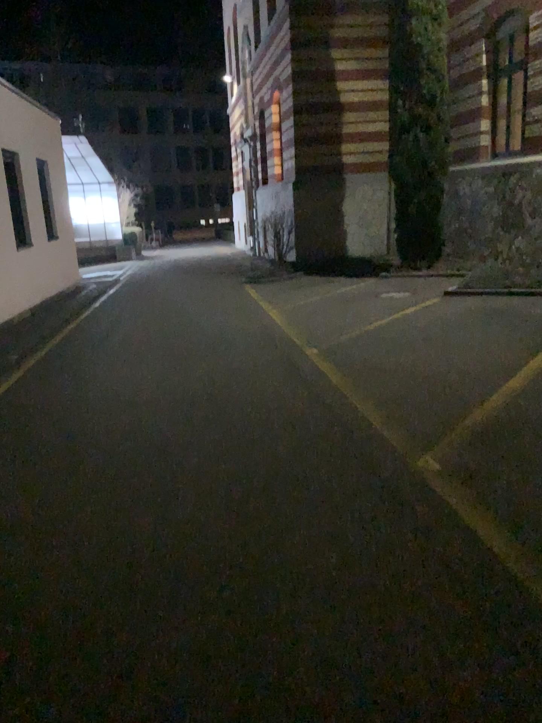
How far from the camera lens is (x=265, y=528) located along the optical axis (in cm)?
304

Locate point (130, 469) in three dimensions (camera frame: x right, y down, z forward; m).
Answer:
(-0.92, 0.76, 3.94)

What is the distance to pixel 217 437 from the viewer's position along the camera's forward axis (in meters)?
4.38

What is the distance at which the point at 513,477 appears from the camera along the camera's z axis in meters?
3.32

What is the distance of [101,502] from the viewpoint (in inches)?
137

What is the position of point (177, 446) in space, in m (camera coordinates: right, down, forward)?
(-0.65, 0.66, 4.27)

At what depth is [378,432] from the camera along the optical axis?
4242 mm

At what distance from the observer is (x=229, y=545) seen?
291 centimetres

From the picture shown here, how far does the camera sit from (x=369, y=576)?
256cm

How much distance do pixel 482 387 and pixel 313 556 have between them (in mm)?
2728

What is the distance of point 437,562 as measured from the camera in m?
2.61

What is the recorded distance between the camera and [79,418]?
4938 mm

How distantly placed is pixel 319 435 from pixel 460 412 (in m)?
1.08

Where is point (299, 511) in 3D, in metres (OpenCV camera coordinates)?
(0.16, 0.84, 3.18)
